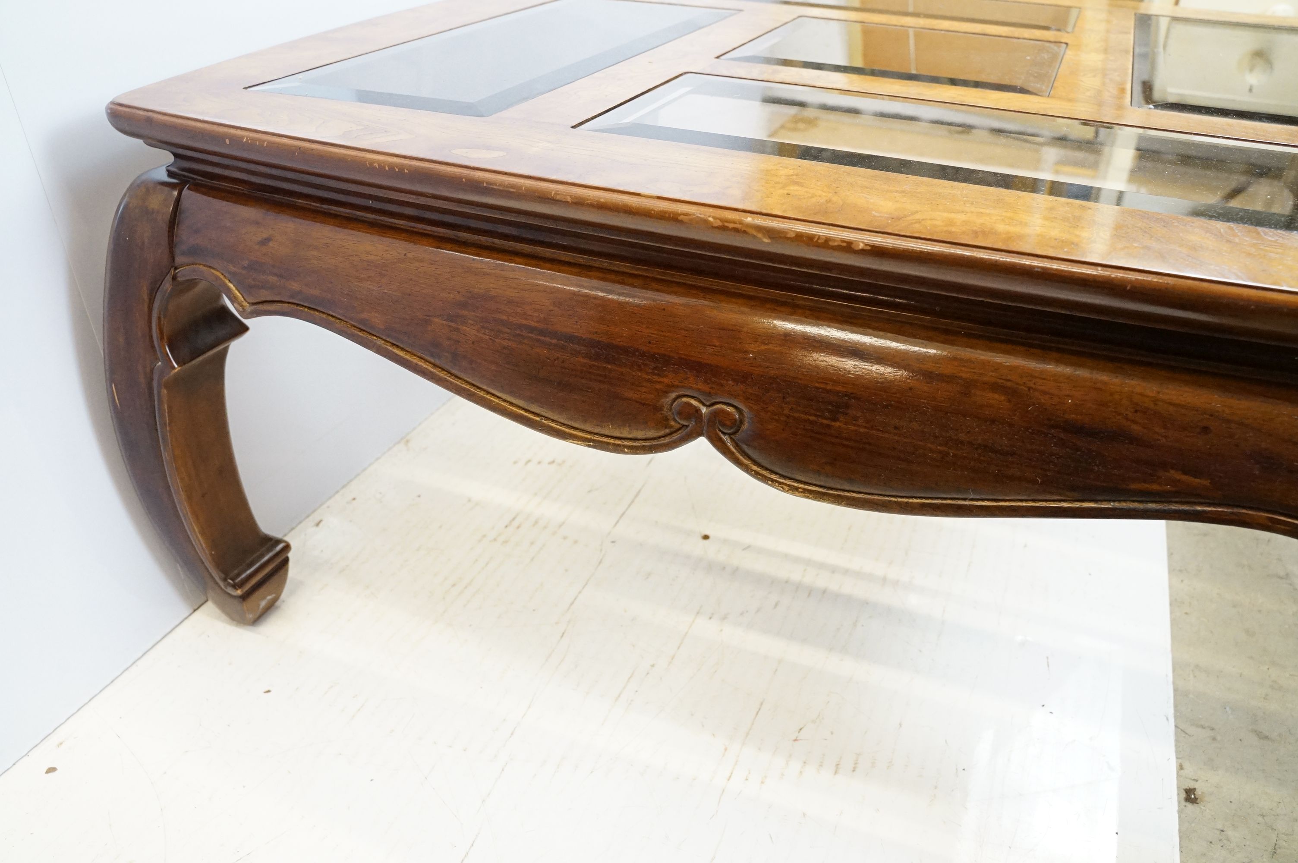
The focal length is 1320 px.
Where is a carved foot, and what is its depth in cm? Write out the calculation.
Position in the image: (182, 406)
Edge pixels: (127, 192), (240, 621)
Apparent span = √((240 - 127)² + (621 - 192)²) = 444 px
Physical span ≈ 38.1 cm
Depth = focal length × physical span / apparent span = 1320 × 38.1 / 444 = 113.3 cm
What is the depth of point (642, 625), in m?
1.262
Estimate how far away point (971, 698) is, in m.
1.183
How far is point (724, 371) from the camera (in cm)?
86.9
